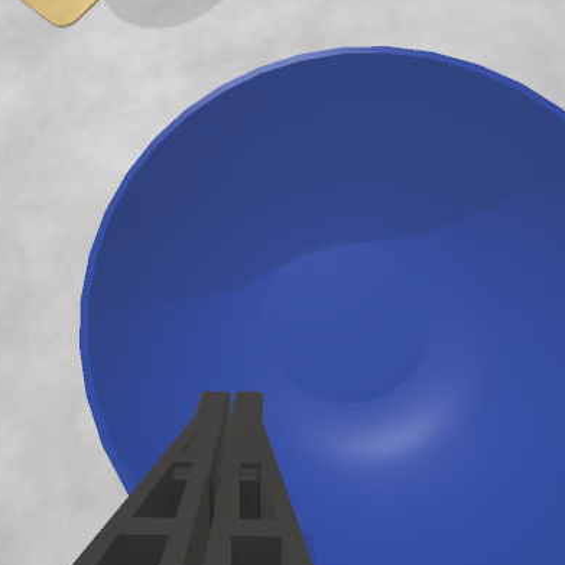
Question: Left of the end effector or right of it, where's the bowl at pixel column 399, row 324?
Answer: Easy: right.

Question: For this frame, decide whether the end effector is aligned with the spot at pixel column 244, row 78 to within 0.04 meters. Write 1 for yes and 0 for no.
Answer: 0

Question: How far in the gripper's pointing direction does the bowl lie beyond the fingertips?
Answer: Around 0.078 meters forward.

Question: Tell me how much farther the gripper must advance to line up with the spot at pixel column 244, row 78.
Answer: 0.069 meters ahead.

